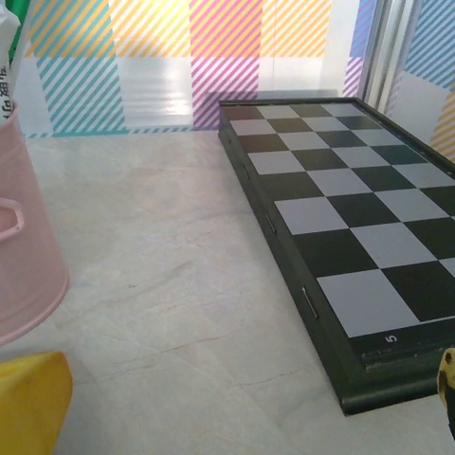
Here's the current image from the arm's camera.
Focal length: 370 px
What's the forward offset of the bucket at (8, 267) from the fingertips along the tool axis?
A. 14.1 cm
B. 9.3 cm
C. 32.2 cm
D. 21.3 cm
B
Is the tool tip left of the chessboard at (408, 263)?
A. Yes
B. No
A
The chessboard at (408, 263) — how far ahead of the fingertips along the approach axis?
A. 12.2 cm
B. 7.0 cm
A
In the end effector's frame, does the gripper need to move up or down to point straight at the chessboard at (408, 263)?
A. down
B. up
A
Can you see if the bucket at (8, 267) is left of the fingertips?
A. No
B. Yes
B
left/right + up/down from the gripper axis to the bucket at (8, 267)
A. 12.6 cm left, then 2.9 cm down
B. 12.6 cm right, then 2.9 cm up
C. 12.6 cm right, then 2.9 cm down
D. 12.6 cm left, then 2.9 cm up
A
